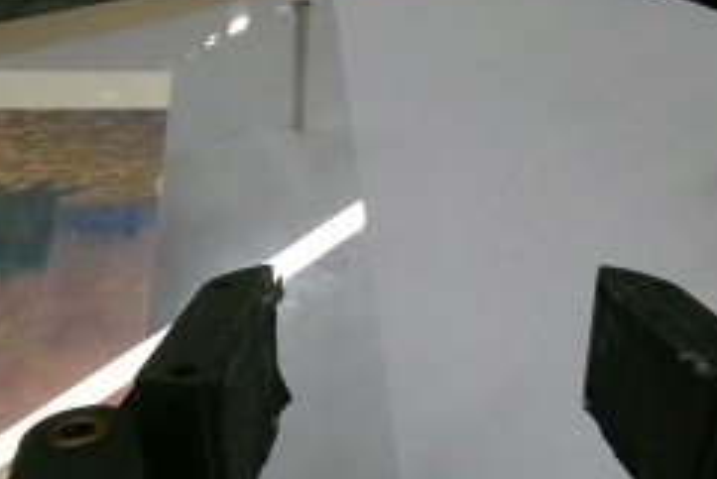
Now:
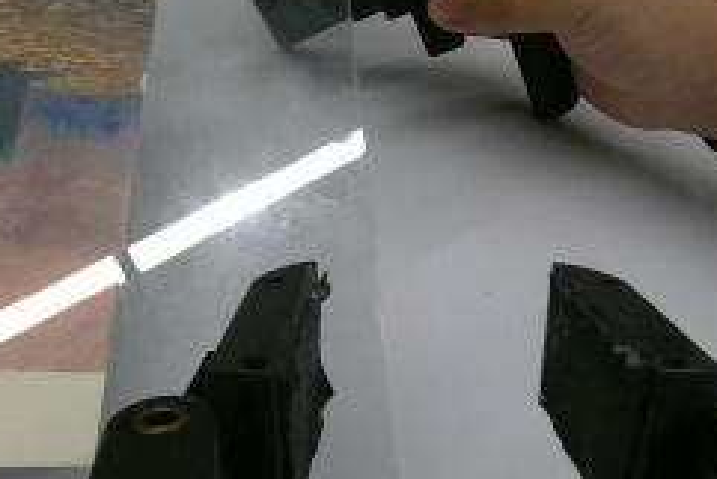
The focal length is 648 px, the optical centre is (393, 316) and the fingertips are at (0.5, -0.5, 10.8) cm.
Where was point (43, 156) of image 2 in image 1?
[72, 264]
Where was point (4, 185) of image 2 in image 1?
[40, 296]
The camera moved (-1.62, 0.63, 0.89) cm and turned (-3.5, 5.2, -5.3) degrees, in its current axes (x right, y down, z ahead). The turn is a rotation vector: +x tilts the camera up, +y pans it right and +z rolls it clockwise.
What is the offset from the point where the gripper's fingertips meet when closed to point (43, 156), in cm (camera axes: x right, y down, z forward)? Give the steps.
In image 1: (72, 264)
Lens distortion: small
Corrected for the turn = (72, 264) rotated by (3.5, -5.2, 5.3) degrees = (1, 186)
Disparity in x = 1 - 43 = -42 px
Pixels from centre = 1 - 393 = -392 px
Depth = (focal length * move right - pixels from centre * move ahead) / disparity = (648 * (-1.62) - (-392) * 0.89) / (-42) = (-1049.76 - (-348.88)) / (-42) = -700.88 / (-42) = 16.7 cm
Right of the camera = (x - centre x) * depth / focal length = (43 - 393) * 16.7 / 648 = -9.0 cm
Down from the camera = (y - centre y) * depth / focal length = (156 - 316) * 16.7 / 648 = -4.1 cm
From the fingertips = (right, down, depth) - fingertips = (-9.0, -4.1, 16.7) - (0.5, -0.5, 10.8) = (-9.5, -3.6, 5.9) cm
Is that point where the fingertips would close? no
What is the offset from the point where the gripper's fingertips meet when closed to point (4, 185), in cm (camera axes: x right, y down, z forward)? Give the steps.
In image 1: (40, 296)
Lens distortion: small
Corrected for the turn = (40, 296) rotated by (3.5, -5.2, 5.3) degrees = (-37, 217)
Disparity in x = -37 - 4 = -41 px
Pixels from centre = -37 - 393 = -430 px
Depth = (focal length * move right - pixels from centre * move ahead) / disparity = (648 * (-1.62) - (-430) * 0.89) / (-41) = (-1049.76 - (-382.7)) / (-41) = -667.06 / (-41) = 16.3 cm
Right of the camera = (x - centre x) * depth / focal length = (4 - 393) * 16.3 / 648 = -9.8 cm
Down from the camera = (y - centre y) * depth / focal length = (185 - 316) * 16.3 / 648 = -3.3 cm
From the fingertips = (right, down, depth) - fingertips = (-9.8, -3.3, 16.3) - (0.5, -0.5, 10.8) = (-10.3, -2.8, 5.5) cm
Is that point where the fingertips would close? no
